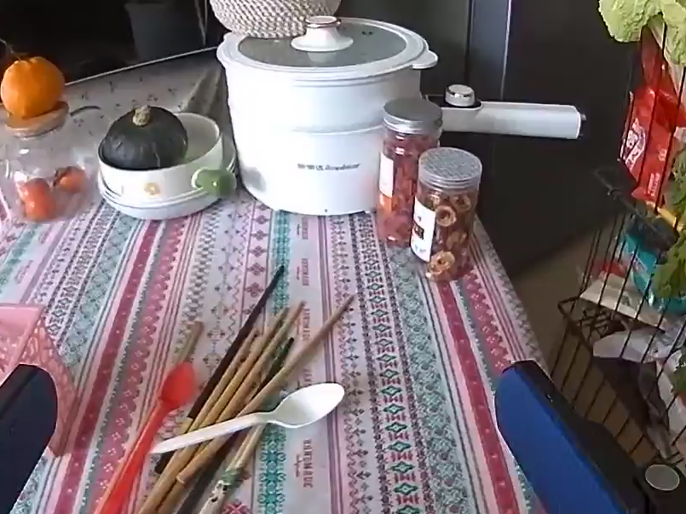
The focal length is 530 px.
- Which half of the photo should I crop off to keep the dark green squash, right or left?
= right
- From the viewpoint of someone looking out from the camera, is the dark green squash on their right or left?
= left
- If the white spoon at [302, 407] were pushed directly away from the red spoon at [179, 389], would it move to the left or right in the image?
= right
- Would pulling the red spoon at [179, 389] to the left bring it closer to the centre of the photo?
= no
